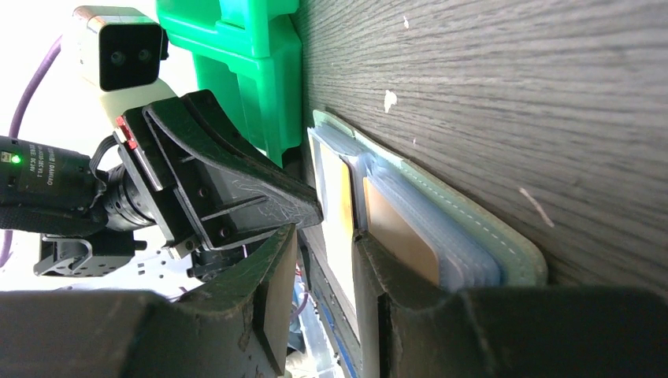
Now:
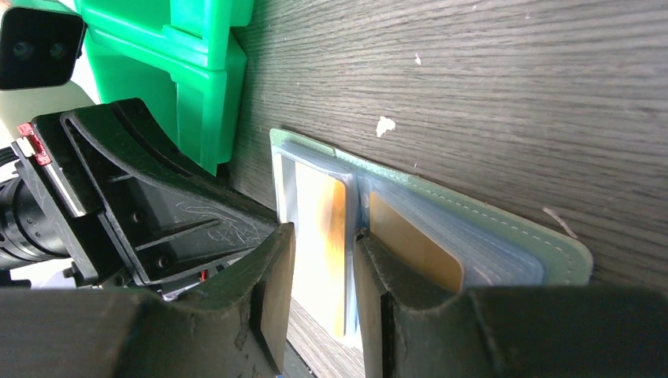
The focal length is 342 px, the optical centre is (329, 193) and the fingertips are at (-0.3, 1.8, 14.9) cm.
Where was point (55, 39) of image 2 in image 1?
[142, 46]
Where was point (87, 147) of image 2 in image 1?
[161, 133]
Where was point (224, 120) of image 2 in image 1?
[287, 106]
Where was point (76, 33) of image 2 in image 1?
[157, 39]
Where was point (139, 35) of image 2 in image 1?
[199, 33]
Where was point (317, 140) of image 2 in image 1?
[344, 121]
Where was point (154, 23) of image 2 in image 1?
[210, 20]
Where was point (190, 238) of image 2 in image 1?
[245, 212]
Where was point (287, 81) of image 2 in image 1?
[326, 62]
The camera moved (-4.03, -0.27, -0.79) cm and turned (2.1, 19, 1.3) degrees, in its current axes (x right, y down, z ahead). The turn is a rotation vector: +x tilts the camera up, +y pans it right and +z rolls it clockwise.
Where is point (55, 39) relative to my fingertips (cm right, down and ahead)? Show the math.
In image 1: (142, 46)
Lens distortion: small
With the camera's turn undone = (142, 46) rotated by (-2.1, -19, -1.3) degrees = (-45, 26)
Parallax in x = -45 - 55 = -100 px
Pixels from centre = -45 - 329 = -374 px
Depth = (focal length × move right - pixels from centre × move ahead) / parallax = (342 × (-4.03) - (-374) × (-0.79)) / (-100) = (-1378.26 - 295.46) / (-100) = -1673.72 / (-100) = 16.7 cm
Right of the camera ≈ -13.6 cm
Down from the camera ≈ -7.7 cm
Offset = (right, down, depth) - fingertips = (-13.6, -7.7, 16.7) - (-0.3, 1.8, 14.9) = (-13.3, -9.5, 1.8) cm
If I closed now, would that point be between the fingertips? no
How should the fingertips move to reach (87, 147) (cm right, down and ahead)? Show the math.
In image 1: (161, 133)
Lens distortion: small
With the camera's turn undone = (161, 133) rotated by (-2.1, -19, -1.3) degrees = (-15, 138)
Parallax in x = -15 - 87 = -102 px
Pixels from centre = -15 - 329 = -344 px
Depth = (focal length × move right - pixels from centre × move ahead) / parallax = (342 × (-4.03) - (-344) × (-0.79)) / (-102) = (-1378.26 - 271.76) / (-102) = -1650.02 / (-102) = 16.2 cm
Right of the camera ≈ -11.7 cm
Down from the camera ≈ -2.2 cm
Offset = (right, down, depth) - fingertips = (-11.7, -2.2, 16.2) - (-0.3, 1.8, 14.9) = (-11.4, -4.0, 1.3) cm
If I closed now, would that point be between the fingertips? no
